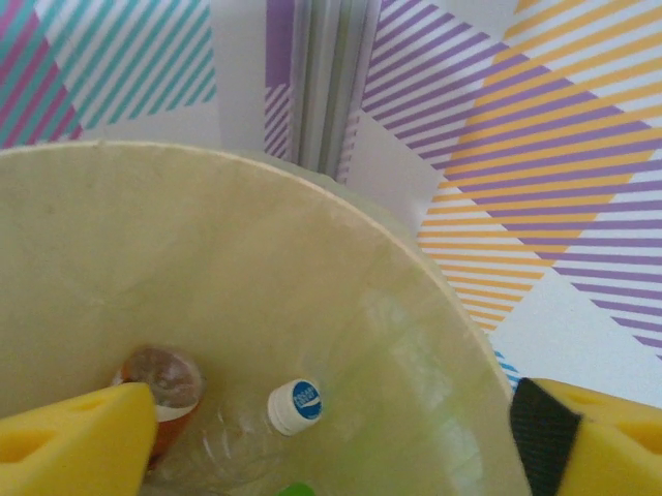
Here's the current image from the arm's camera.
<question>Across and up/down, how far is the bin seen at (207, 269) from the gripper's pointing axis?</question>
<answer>Left: 6.7 centimetres, down: 3.6 centimetres</answer>
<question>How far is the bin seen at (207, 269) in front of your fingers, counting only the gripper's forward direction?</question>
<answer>12.7 centimetres</answer>
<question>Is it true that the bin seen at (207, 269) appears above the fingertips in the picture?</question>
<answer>Yes</answer>
